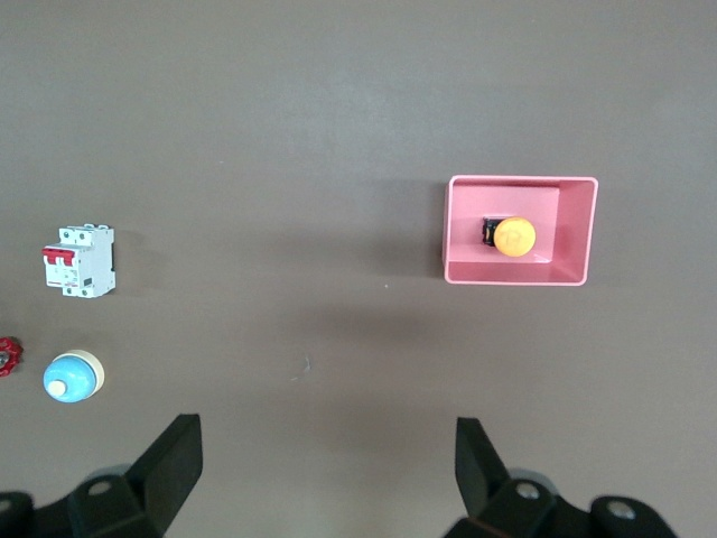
Prompt: I need the approach-axis distance from the fingertips to the pink bin at <558, 204>.
Response: ~33.6 centimeters

Prompt: Which direction and how far sideways to align the fingertips with the pink bin at <558, 204>?
Response: Right: 23.7 centimeters

Prompt: Align with the yellow button at <513, 238>: left or right?
Response: Right

Prompt: Based on the hand-eye camera, up or down to aim at the pink bin at <558, 204>?
Response: Up

Prompt: By how much should the gripper move forward to bring its tips level with the yellow button at <513, 238>?
Response: ~26.2 centimeters

